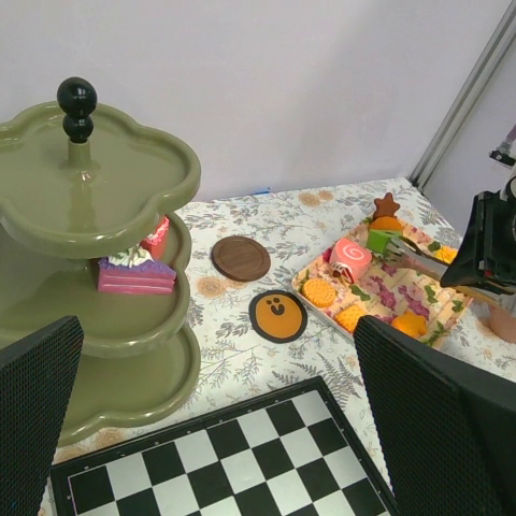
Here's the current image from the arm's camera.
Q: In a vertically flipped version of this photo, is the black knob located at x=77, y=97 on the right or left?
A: Left
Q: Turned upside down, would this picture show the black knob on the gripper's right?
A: Yes
